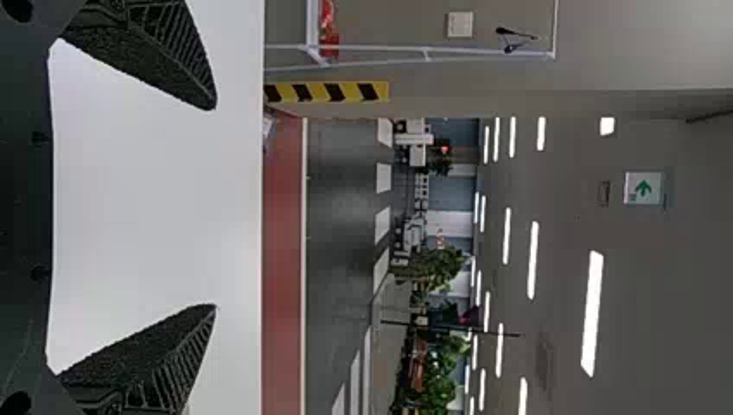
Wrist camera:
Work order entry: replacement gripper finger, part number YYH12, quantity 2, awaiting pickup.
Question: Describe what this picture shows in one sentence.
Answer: A sideways view from a gripper with two black ribbed fingers over a white surface, with a large indoor space beyond that has a grey and red floor, green plants and rows of ceiling lights.

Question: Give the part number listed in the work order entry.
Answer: YYH12

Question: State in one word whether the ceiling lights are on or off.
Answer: On

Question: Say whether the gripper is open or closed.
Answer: Open

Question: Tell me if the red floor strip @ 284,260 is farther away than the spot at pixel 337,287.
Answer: no

